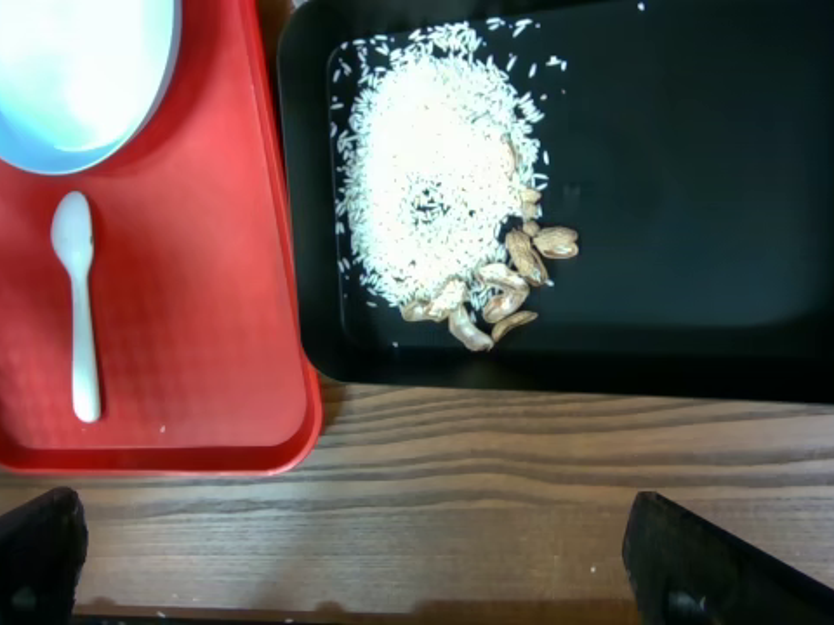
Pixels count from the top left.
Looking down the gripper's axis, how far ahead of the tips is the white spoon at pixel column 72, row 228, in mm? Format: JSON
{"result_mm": 282}

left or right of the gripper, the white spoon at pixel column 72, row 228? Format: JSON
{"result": "left"}

